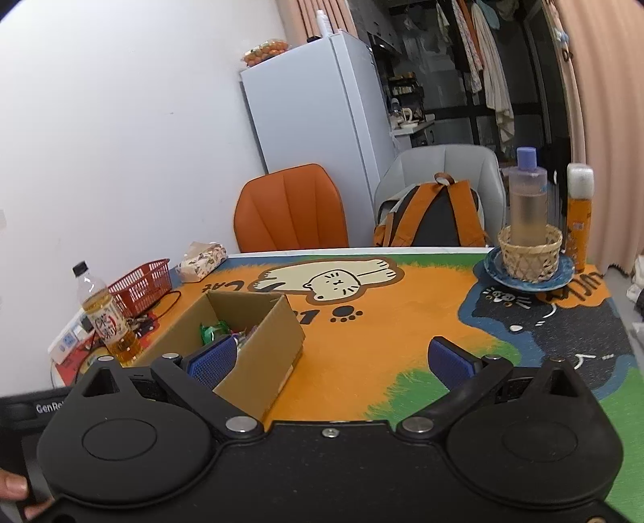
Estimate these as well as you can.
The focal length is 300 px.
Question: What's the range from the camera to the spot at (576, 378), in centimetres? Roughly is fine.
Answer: approximately 6 centimetres

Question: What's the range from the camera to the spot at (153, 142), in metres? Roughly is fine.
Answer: approximately 0.87 metres

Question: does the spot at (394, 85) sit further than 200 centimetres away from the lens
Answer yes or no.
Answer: yes

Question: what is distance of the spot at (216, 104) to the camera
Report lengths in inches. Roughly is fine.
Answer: approximately 44 inches

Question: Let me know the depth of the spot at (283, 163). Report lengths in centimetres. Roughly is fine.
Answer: approximately 133 centimetres

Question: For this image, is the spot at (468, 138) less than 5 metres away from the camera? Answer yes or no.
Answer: yes

